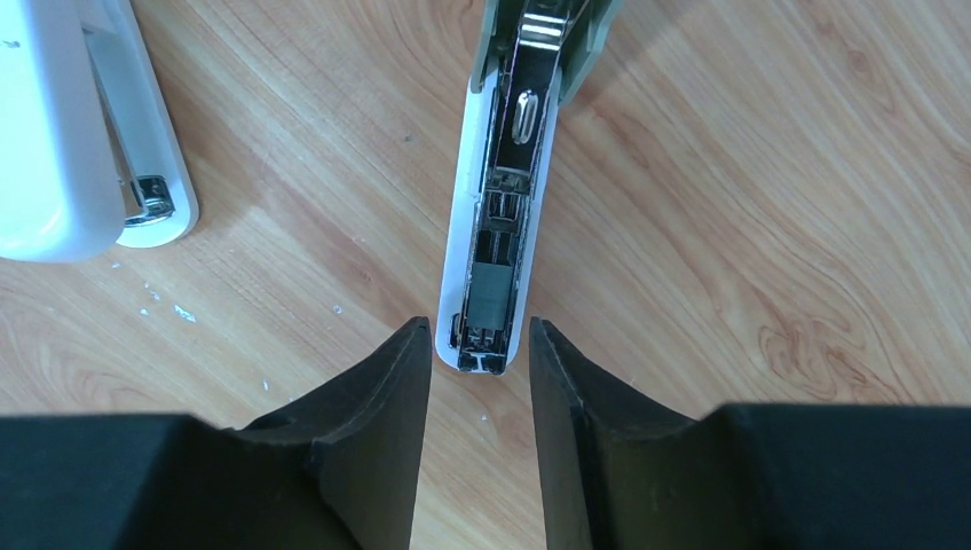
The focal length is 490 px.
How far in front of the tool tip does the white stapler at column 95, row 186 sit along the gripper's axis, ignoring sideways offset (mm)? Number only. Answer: 9
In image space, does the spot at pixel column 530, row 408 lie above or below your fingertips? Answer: below
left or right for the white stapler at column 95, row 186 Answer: left
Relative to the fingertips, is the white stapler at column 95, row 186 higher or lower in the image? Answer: higher
